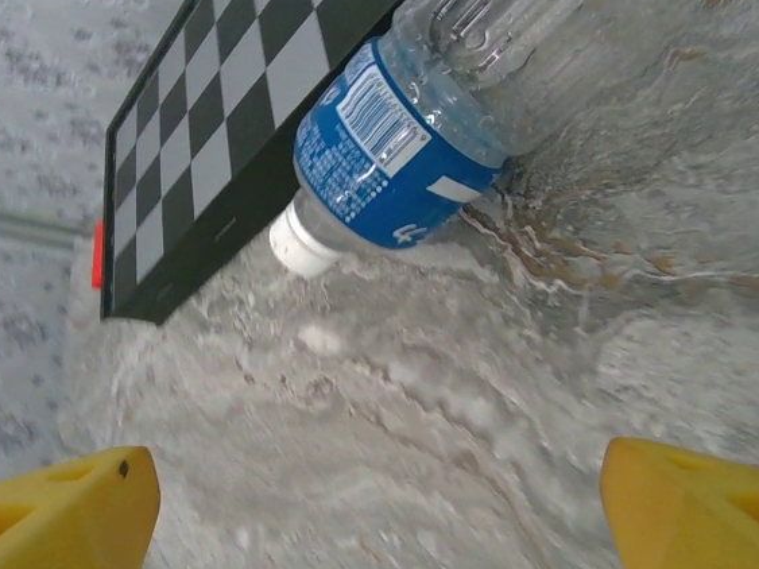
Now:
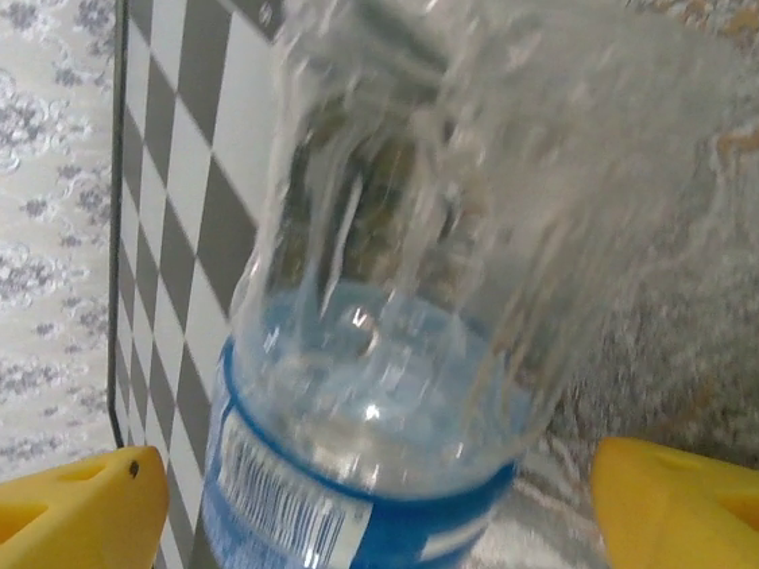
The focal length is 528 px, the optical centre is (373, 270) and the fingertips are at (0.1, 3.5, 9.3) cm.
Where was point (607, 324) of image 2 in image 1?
[571, 133]
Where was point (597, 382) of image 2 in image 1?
[549, 165]
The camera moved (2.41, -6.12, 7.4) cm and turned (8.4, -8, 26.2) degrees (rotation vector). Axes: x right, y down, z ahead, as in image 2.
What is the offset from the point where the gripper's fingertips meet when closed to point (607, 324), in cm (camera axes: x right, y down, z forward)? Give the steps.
Same point in image 1: (571, 133)
Lens distortion: small
Without the rotation = (571, 133) rotated by (-8.4, 8, -26.2) degrees = (581, 115)
Parallax in y = 115 − 324 = -209 px
Pixels from centre = 115 − 270 = -155 px
Depth = (focal length × move down − pixels from centre × move ahead) ÷ parallax = (528 × (-6.12) − (-155) × 7.4) ÷ (-209) = (-3231.36 − (-1147)) ÷ (-209) = -2084.36 ÷ (-209) = 10.0 cm
Right of the camera = (x − centre x) × depth ÷ focal length = (607 − 373) × 10.0 ÷ 528 = 4.4 cm
Down from the camera = (y − centre y) × depth ÷ focal length = (324 − 270) × 10.0 ÷ 528 = 1.0 cm
From the fingertips = (right, down, depth) − fingertips = (4.4, 1.0, 10.0) − (0.1, 3.5, 9.3) = (4.3, -2.5, 0.7) cm
Would the fingertips close on that exact spot? no
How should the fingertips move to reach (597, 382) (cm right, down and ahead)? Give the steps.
Same point in image 1: (549, 165)
Lens distortion: small
Without the rotation = (549, 165) rotated by (-8.4, 8, -26.2) degrees = (576, 153)
Parallax in y = 153 − 382 = -229 px
Pixels from centre = 153 − 270 = -117 px
Depth = (focal length × move down − pixels from centre × move ahead) ÷ parallax = (528 × (-6.12) − (-117) × 7.4) ÷ (-229) = (-3231.36 − (-865.8)) ÷ (-229) = -2365.56 ÷ (-229) = 10.3 cm
Right of the camera = (x − centre x) × depth ÷ focal length = (597 − 373) × 10.3 ÷ 528 = 4.4 cm
Down from the camera = (y − centre y) × depth ÷ focal length = (382 − 270) × 10.3 ÷ 528 = 2.2 cm
From the fingertips = (right, down, depth) − fingertips = (4.4, 2.2, 10.3) − (0.1, 3.5, 9.3) = (4.3, -1.3, 1.0) cm
Would the fingertips close on that exact spot? maybe
